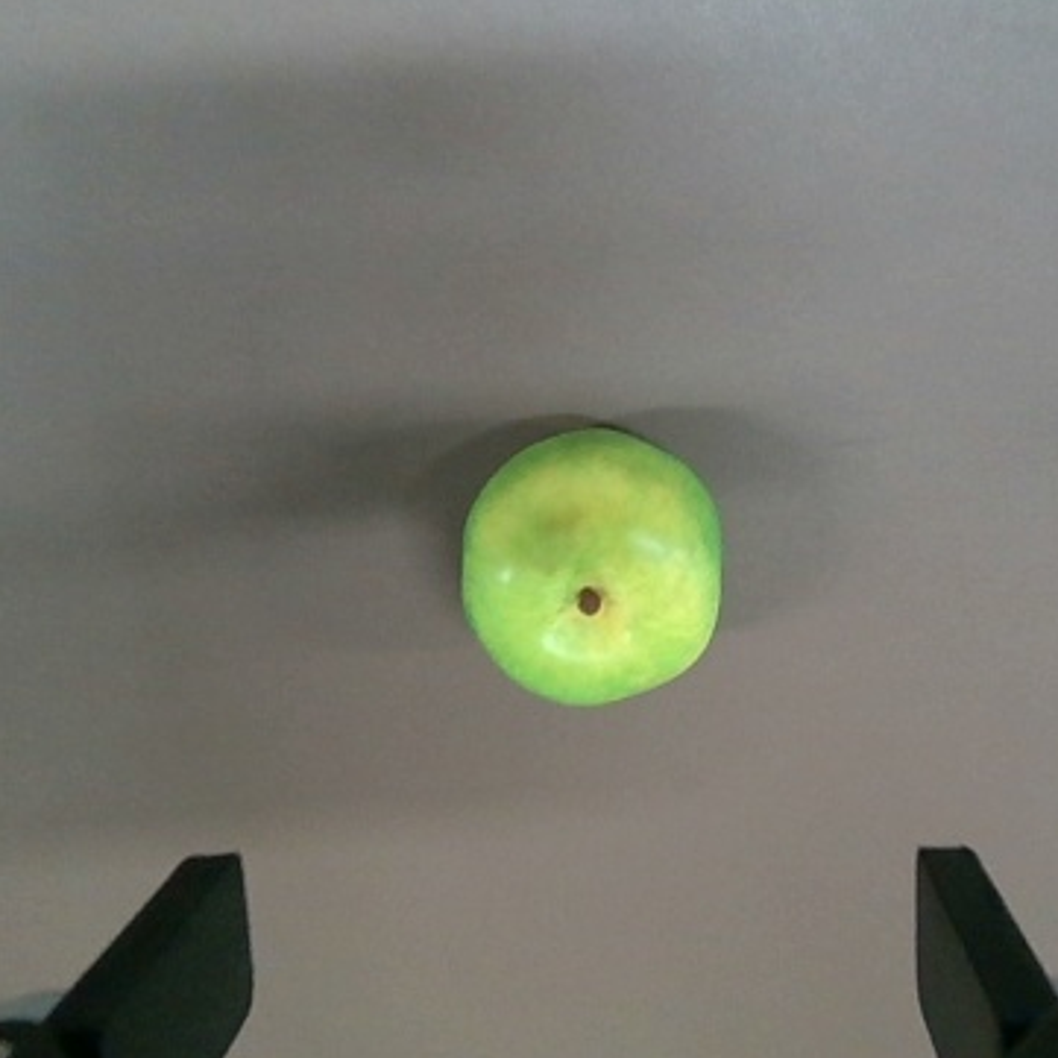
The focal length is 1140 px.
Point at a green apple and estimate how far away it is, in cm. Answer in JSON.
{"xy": [596, 529], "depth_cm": 32.2}
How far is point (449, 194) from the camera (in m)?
0.35
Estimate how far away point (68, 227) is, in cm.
34.5
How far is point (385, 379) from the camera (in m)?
0.37
